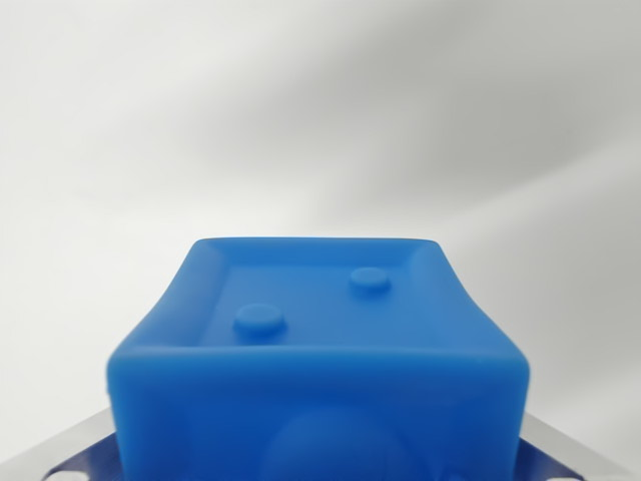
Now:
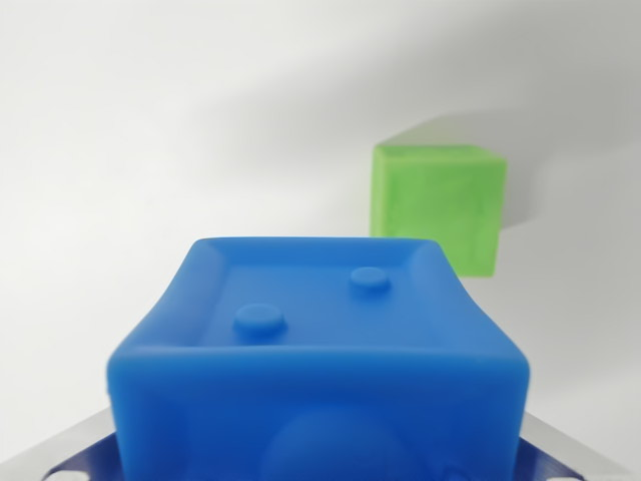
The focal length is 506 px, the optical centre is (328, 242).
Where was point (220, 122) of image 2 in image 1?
out of view
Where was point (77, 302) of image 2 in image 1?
[467, 255]
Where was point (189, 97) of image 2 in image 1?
out of view
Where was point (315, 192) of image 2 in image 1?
out of view
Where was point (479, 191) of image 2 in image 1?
out of view
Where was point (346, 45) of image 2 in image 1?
out of view
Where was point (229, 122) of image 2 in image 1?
out of view
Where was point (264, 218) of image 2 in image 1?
out of view
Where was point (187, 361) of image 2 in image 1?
on the gripper
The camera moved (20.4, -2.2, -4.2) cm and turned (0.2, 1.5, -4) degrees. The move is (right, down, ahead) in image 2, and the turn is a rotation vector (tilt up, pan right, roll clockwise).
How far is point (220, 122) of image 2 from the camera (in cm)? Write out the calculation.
Same point in image 1: out of view, so can't triangulate
Estimated depth ≈ 26.2 cm
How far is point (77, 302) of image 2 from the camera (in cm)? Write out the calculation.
Same point in image 1: (467, 255)
Lens distortion: small
With the camera's turn undone = (467, 255) rotated by (-0.2, -1.5, 4) degrees = (452, 266)
Parallax in x = 452 − 77 = 375 px
Pixels from centre = 452 − 328 = 124 px
Depth = (focal length × move right − pixels from centre × move ahead) ÷ parallax = (506 × 20.4 − 124 × (-4.2)) ÷ 375 = (10322.4 − (-520.8)) ÷ 375 = 10843.2 ÷ 375 = 28.9 cm
